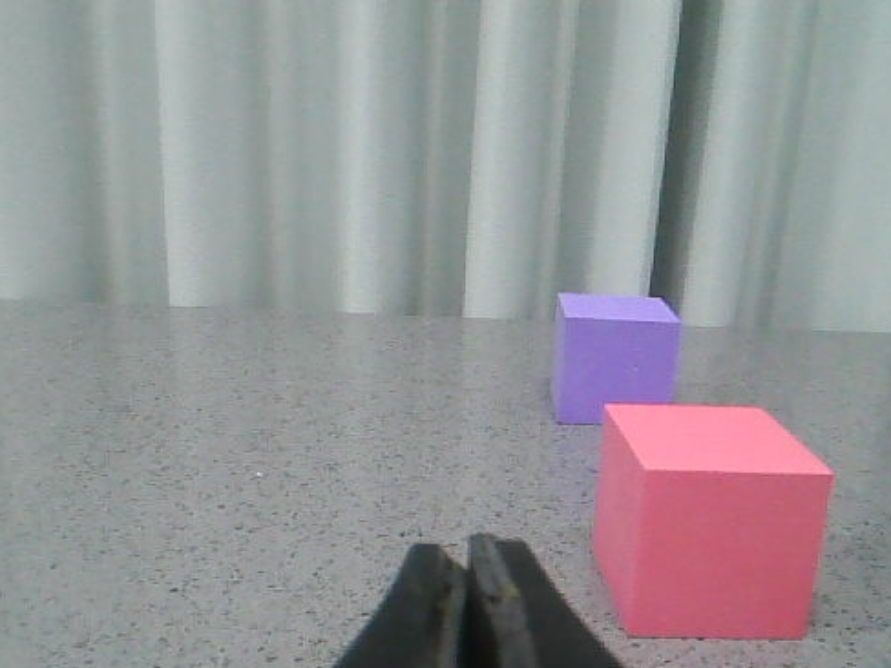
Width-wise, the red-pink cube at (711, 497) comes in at 8 cm.
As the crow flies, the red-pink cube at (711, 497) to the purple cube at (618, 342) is 20 cm.
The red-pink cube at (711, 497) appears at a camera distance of 28 cm.
